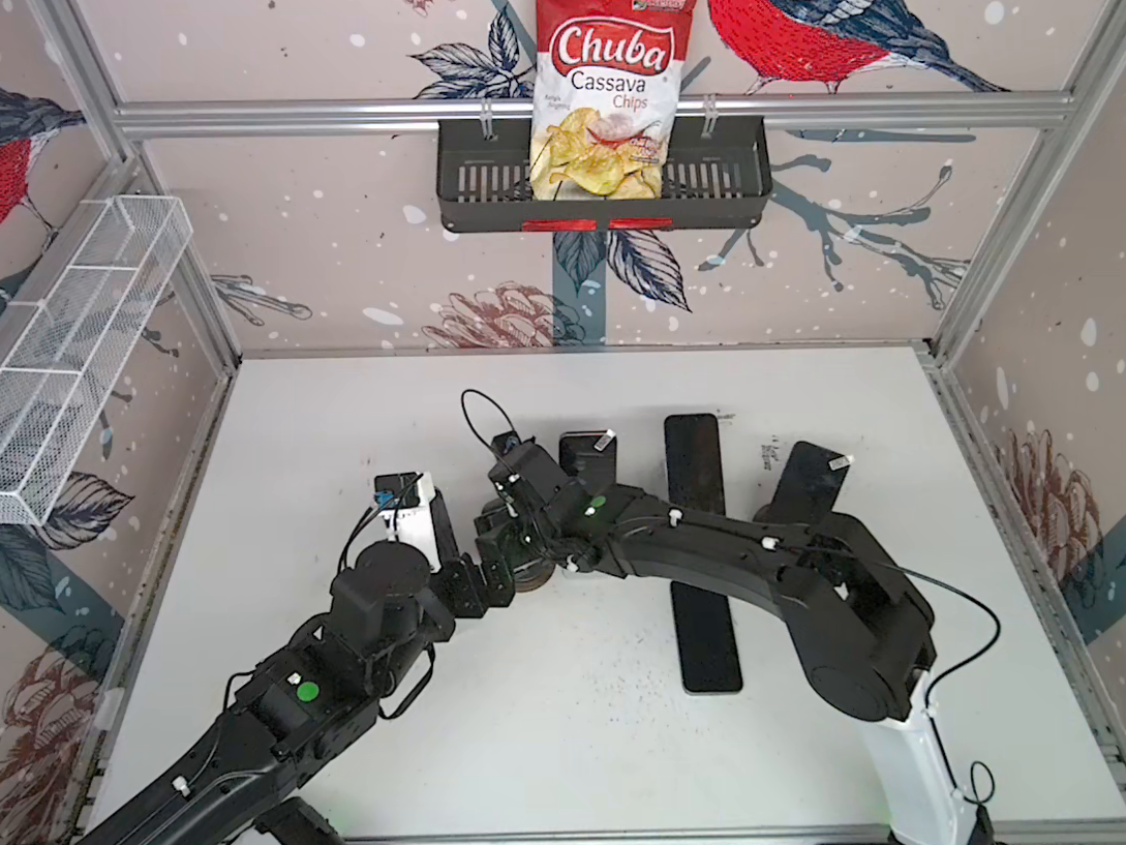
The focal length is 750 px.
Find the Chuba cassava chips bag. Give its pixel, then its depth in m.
(605, 53), 0.842 m
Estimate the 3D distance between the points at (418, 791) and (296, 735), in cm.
35.1
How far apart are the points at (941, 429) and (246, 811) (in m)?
1.046
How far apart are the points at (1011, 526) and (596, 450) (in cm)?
62.9
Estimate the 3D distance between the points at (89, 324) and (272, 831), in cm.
56.9
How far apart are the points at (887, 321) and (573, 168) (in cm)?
64.7
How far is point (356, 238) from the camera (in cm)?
111.7
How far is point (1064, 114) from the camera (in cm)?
94.3
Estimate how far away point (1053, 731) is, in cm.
85.3
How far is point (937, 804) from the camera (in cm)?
60.2
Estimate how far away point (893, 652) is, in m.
0.538
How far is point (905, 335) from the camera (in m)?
1.274
